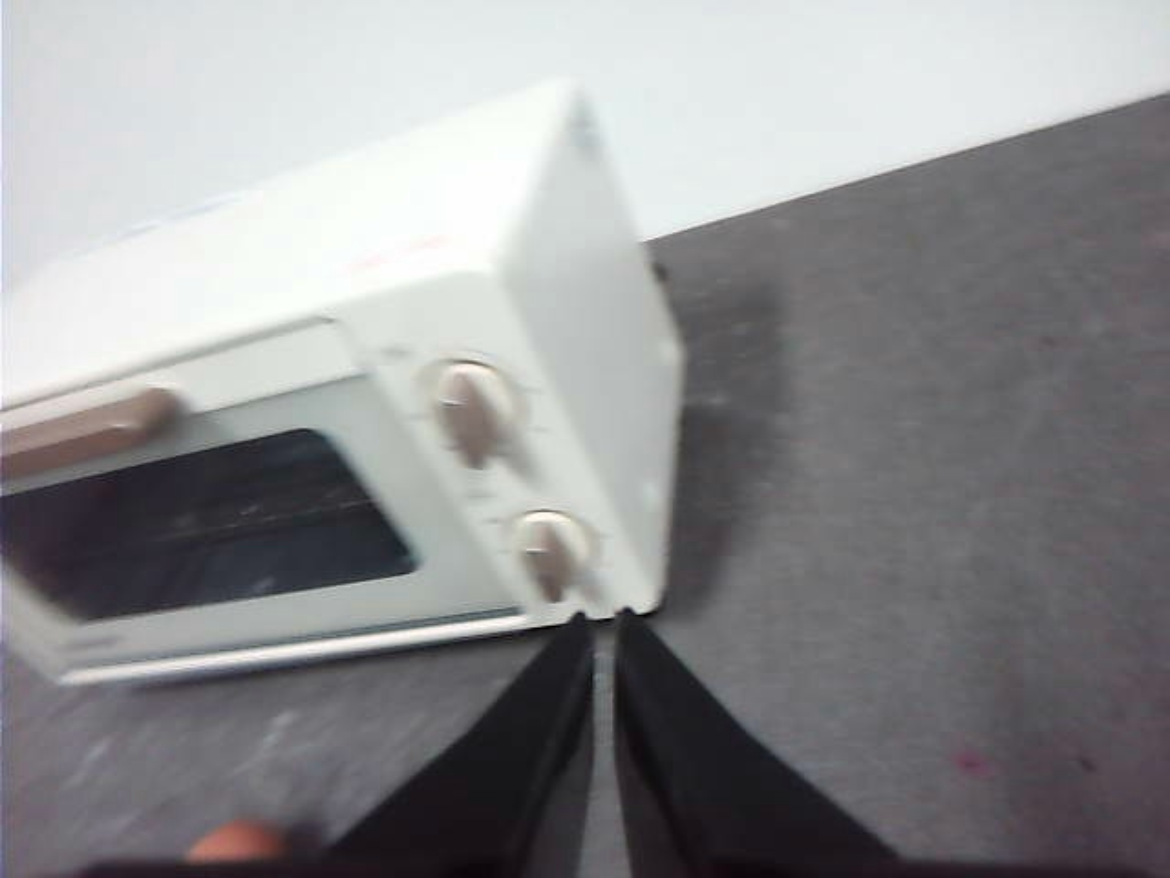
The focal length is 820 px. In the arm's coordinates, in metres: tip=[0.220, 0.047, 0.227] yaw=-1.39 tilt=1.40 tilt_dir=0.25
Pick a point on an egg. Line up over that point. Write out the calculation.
Egg: pixel (236, 845)
Where the gripper would land: below the image
Gap right in the image ≈ -0.218 m
Gap up in the image ≈ 0.106 m
Image right, in the arm's axes = (cos(yaw), sin(yaw)) = (cos(-1.39), sin(-1.39)) = (0.180, -0.984)
Image up, in the arm's axes = (-sin(yaw), cos(yaw)) = (0.984, 0.180)
Move = gap right × image right + gap up × image up = -0.218 × (0.180, -0.984) + 0.106 × (0.984, 0.180) = (0.065, 0.234) m
Target = tip + move = (0.220, 0.047) + (0.065, 0.234) = (0.285, 0.281) m
Length of the move = √(0.065² + 0.234²) = 0.243 m
Lined up to begin with (within 0.02 m)? 0.243 ≥ 0.02, so no
